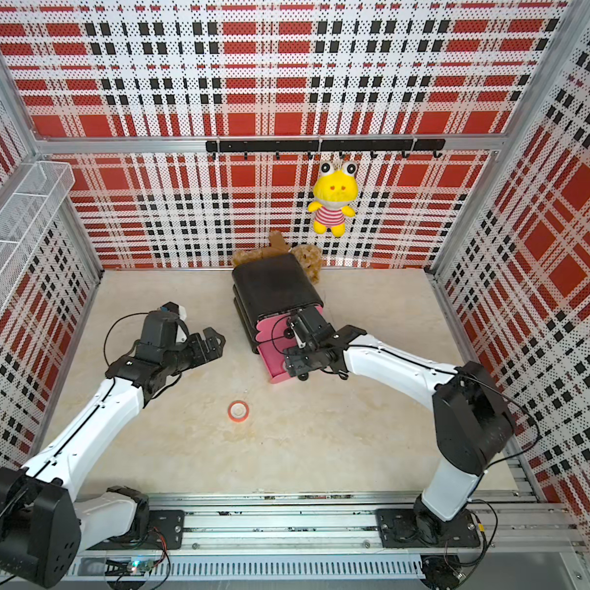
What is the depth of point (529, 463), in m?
0.879
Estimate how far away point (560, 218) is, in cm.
78.4
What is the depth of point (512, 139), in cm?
89.2
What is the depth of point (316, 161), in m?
0.983
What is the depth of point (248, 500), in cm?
81.9
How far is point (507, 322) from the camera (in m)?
0.949
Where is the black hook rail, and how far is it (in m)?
(404, 145), 0.908 m
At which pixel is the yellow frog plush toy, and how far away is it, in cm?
(335, 188), 93.5 cm
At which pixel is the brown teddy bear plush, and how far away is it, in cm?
(309, 257), 115.4 cm
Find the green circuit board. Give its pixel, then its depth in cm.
(112, 567), 73.8 cm
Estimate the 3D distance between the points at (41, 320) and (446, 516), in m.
1.020
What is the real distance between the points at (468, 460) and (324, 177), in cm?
71.1
